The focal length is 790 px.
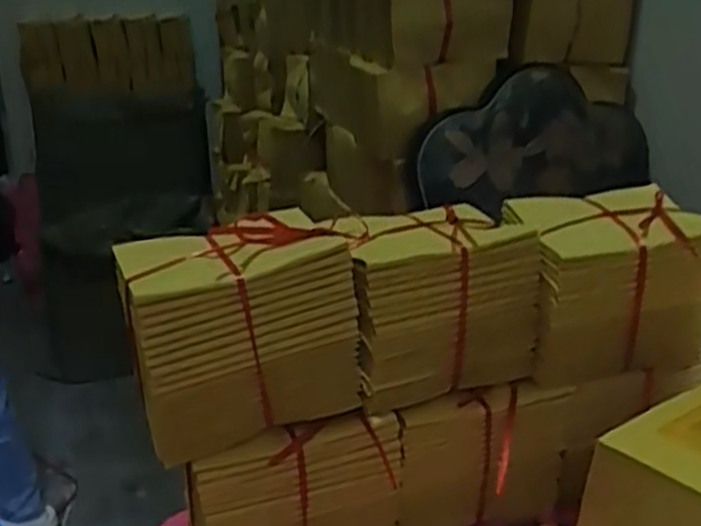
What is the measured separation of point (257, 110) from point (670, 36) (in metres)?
0.932

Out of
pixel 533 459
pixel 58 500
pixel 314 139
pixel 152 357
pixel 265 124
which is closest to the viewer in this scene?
pixel 152 357

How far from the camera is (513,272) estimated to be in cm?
62.9

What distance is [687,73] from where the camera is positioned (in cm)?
144.7

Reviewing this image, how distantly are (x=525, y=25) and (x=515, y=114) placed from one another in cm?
14.7

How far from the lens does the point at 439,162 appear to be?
121.2 centimetres

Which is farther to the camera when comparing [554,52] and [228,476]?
[554,52]

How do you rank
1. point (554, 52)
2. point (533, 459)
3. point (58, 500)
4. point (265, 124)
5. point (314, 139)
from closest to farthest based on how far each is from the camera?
point (533, 459)
point (554, 52)
point (314, 139)
point (265, 124)
point (58, 500)

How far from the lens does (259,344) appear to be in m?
0.575

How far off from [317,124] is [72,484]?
3.669 feet

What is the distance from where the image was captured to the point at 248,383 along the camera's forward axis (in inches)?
22.92

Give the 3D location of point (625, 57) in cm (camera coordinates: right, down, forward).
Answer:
(49.1, -36.7, 140.5)

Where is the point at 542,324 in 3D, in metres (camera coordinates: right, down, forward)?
(0.158, 0.050, 0.649)

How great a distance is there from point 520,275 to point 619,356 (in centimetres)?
12.7

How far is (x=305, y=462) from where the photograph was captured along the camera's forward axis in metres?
0.597

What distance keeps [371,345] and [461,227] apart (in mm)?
126

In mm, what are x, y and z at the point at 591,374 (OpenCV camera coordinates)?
(207, 96, 678)

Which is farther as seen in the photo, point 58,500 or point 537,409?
point 58,500

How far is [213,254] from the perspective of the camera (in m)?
0.579

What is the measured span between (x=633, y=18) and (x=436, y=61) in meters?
0.386

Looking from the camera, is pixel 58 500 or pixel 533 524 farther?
pixel 58 500

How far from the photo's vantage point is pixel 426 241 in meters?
0.620

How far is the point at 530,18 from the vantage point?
4.180 ft
